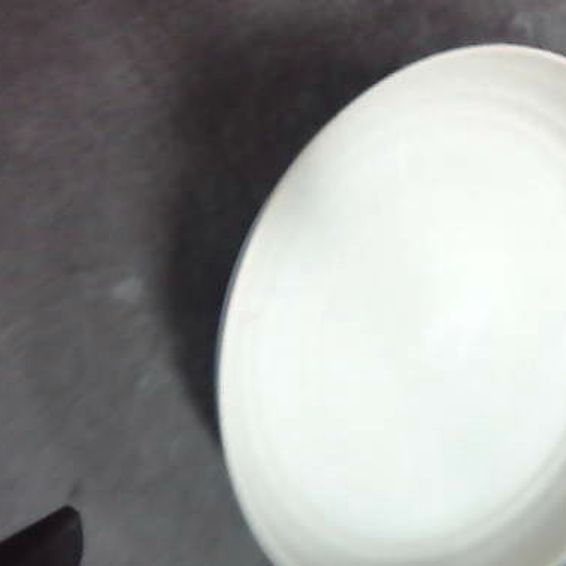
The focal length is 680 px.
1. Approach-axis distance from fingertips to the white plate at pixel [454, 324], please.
roughly 5.5 inches
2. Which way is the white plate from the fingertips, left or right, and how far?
right: 1.7 inches
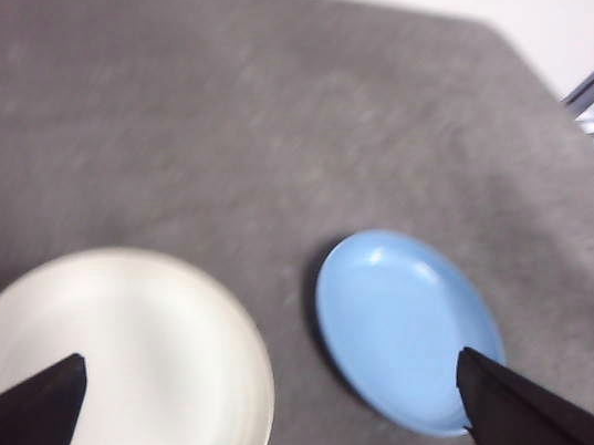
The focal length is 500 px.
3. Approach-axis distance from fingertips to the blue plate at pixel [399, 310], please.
roughly 13.2 inches
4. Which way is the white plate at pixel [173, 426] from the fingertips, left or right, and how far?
left: 2.8 inches
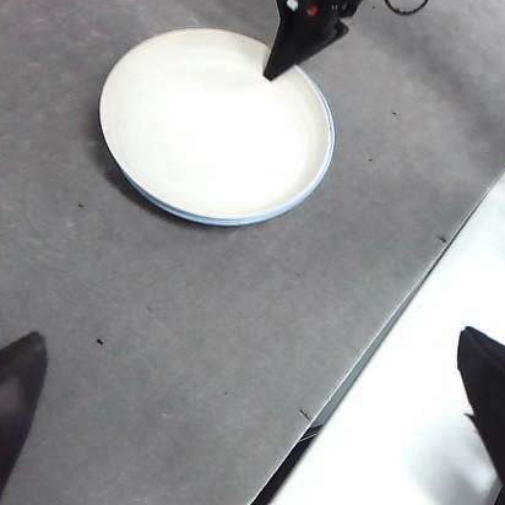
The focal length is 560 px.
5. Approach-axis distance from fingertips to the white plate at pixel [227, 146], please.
roughly 16.1 inches
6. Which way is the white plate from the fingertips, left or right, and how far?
left: 1.0 inches
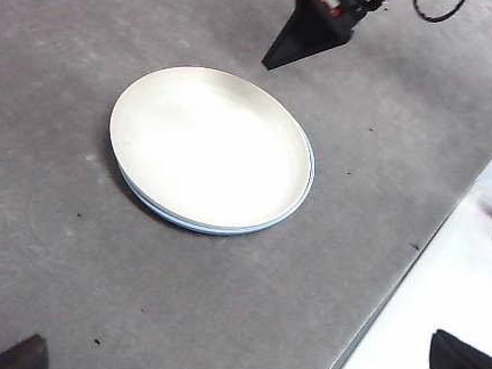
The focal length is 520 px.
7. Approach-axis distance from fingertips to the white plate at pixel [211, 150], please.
roughly 16.6 inches
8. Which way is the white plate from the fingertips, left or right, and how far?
left: 1.2 inches
